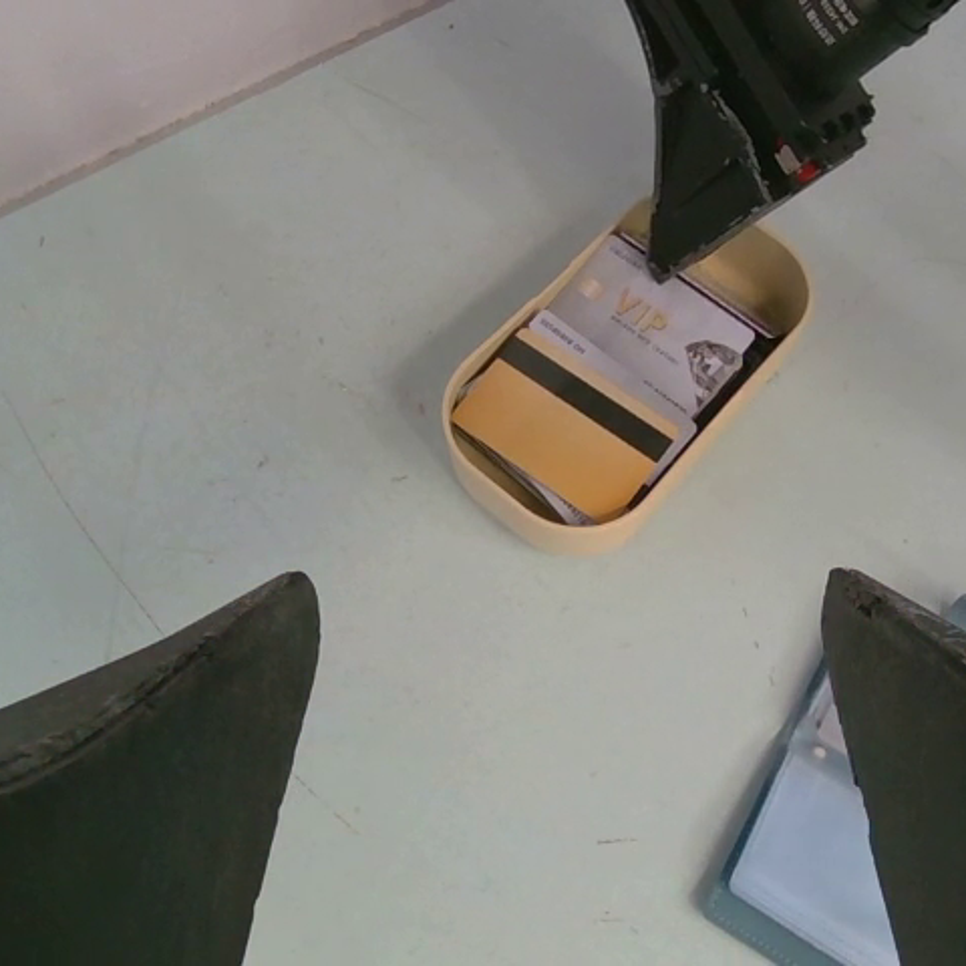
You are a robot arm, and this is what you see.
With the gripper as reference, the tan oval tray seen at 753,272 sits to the right.
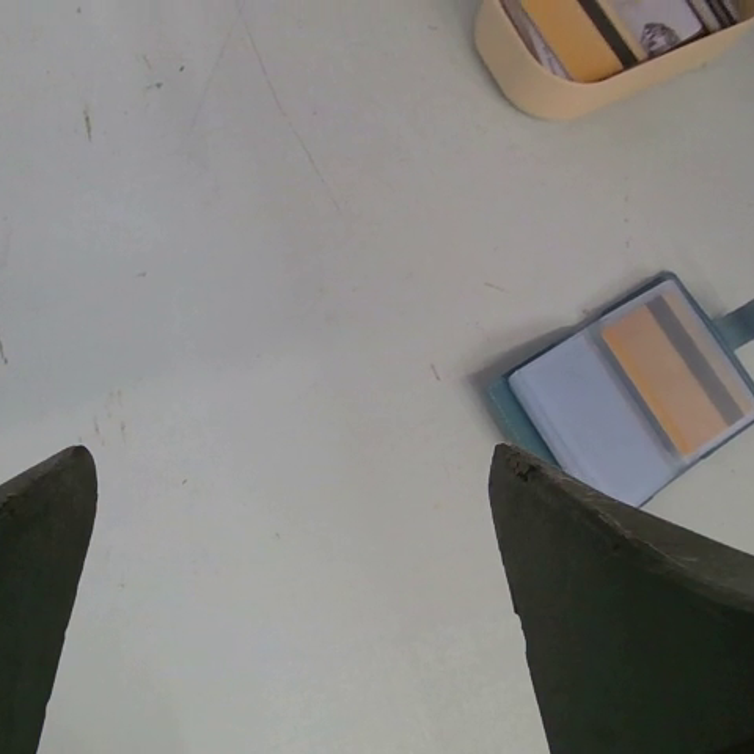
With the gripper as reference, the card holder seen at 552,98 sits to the right.
